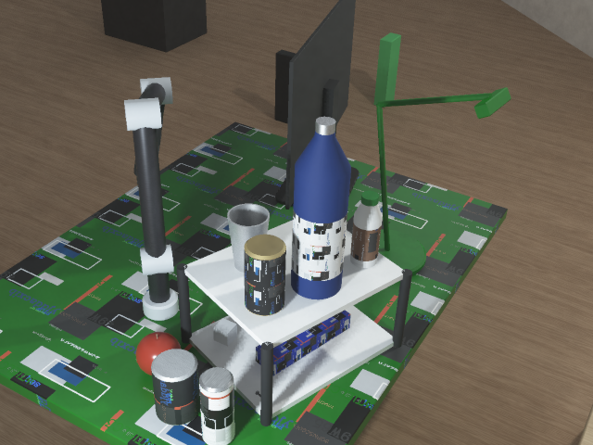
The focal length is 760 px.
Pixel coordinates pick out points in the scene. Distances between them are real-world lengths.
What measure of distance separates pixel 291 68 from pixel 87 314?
2.024ft

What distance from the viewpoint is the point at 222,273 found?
1327mm

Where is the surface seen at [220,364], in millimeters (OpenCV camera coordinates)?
(-136, 255, 1373)

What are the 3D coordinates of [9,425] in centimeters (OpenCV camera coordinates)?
(-75.5, 53.3, 203.3)

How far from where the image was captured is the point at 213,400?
116.9cm

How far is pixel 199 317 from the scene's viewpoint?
149.2cm

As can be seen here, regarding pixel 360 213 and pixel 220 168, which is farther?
pixel 220 168

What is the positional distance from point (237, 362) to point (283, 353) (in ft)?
0.296

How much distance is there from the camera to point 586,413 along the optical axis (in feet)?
6.931

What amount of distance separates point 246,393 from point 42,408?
3.258 feet

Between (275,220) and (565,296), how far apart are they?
4.103 feet

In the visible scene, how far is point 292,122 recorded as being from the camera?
1.522 meters

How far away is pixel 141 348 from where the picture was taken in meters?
1.330

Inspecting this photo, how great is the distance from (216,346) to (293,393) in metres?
0.182

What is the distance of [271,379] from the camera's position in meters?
1.215

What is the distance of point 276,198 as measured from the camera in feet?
6.031

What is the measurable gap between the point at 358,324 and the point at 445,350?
36.27 inches

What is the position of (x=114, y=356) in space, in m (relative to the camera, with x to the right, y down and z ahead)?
(-0.331, 0.244, 1.398)

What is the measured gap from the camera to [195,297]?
5.059 feet
